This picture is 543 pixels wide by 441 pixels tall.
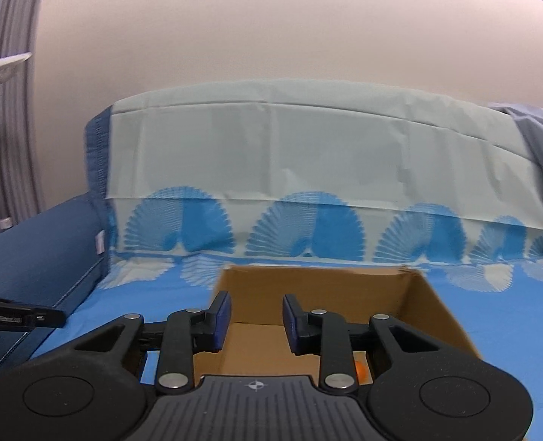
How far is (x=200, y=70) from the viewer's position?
708 millimetres

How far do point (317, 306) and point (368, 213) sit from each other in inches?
12.11

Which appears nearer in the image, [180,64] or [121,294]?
[121,294]

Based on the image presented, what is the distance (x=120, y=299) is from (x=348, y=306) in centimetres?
42.6

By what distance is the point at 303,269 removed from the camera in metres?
0.383

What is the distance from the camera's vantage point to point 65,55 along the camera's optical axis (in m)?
0.668

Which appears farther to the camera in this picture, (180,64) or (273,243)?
(180,64)

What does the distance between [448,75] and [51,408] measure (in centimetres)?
102.0

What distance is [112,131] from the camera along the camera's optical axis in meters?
0.611

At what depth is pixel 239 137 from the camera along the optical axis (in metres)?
0.605

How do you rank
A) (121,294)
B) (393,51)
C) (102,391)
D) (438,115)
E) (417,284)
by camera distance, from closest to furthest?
1. (102,391)
2. (417,284)
3. (121,294)
4. (438,115)
5. (393,51)

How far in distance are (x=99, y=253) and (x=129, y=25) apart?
27.96 inches

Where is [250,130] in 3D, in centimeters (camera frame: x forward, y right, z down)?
(60.3, -4.6, -20.0)

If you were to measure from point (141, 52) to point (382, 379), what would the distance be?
93.9cm

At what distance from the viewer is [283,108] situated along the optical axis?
597 millimetres

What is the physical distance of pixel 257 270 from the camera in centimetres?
38.5

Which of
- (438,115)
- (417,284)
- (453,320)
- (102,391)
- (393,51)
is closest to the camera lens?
(102,391)

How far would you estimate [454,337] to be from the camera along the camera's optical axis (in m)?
0.252

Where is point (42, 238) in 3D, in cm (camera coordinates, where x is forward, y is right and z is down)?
(42.3, -45.1, 3.1)

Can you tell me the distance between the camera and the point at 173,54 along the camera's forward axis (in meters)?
0.691

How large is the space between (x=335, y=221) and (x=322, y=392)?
1.929 ft

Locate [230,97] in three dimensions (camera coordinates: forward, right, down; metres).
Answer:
(0.597, -0.091, -0.281)

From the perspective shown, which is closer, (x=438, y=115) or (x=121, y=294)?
(x=121, y=294)
